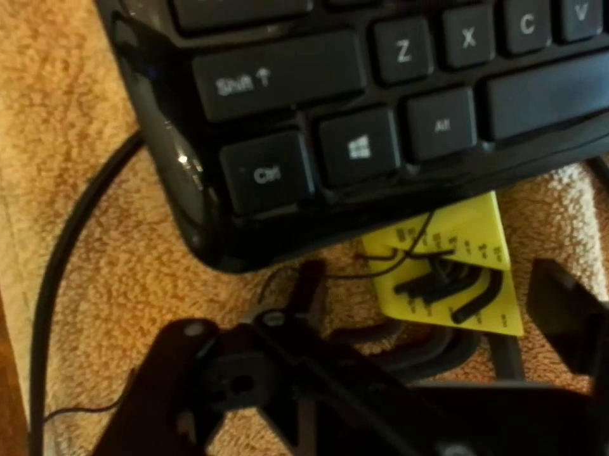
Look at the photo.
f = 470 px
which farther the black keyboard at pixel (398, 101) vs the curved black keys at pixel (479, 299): curved black keys
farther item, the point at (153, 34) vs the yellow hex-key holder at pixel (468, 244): yellow hex-key holder at pixel (468, 244)
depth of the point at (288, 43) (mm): 110
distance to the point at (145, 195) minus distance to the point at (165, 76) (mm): 32
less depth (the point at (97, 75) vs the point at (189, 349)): point at (189, 349)
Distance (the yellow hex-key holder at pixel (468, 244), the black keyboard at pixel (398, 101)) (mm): 56
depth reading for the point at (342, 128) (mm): 115
